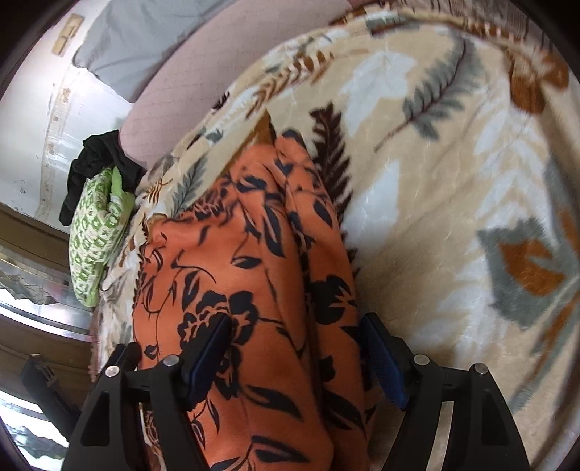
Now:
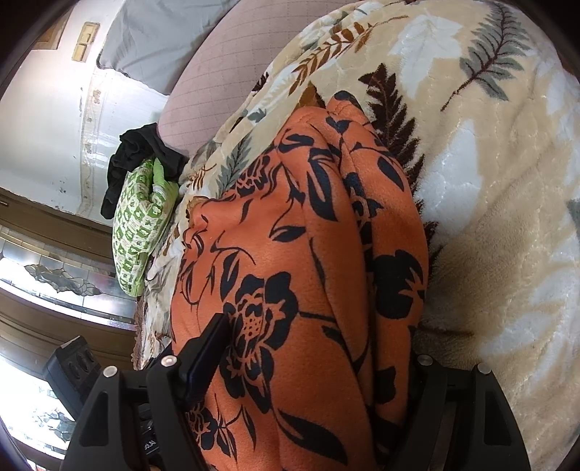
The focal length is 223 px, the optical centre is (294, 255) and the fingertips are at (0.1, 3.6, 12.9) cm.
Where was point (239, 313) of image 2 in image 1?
[201, 321]
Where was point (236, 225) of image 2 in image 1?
[195, 247]
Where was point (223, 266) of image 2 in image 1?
[185, 282]
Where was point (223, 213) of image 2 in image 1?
[181, 233]
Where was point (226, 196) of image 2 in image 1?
[184, 217]
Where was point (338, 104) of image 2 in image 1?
[286, 143]
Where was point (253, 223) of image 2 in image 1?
[213, 248]
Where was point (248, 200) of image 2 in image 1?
[206, 225]
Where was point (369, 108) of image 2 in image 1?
[313, 145]
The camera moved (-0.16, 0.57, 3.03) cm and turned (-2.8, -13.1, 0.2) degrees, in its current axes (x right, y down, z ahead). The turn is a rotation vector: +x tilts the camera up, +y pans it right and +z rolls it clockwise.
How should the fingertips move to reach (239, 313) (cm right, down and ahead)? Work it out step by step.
In image 1: (201, 321)
Lens distortion: too large to triangulate
Depth ~ 10.6 cm
Right of the camera ~ -2.7 cm
Down from the camera ~ 2.9 cm
Offset = (right, down, depth) - fingertips = (-2.7, 2.9, 10.6) - (0.1, 3.6, 12.9) = (-2.8, -0.7, -2.3) cm
Between the fingers? maybe
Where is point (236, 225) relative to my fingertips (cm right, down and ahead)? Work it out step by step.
In image 1: (195, 247)
Lens distortion: too large to triangulate
Depth ~ 14.3 cm
Right of the camera = (x - centre x) * depth / focal length = (236 - 294) * 14.3 / 223 = -3.7 cm
Down from the camera = (y - centre y) * depth / focal length = (225 - 255) * 14.3 / 223 = -1.9 cm
Offset = (right, down, depth) - fingertips = (-3.7, -1.9, 14.3) - (0.1, 3.6, 12.9) = (-3.8, -5.5, 1.4) cm
Between the fingers? no
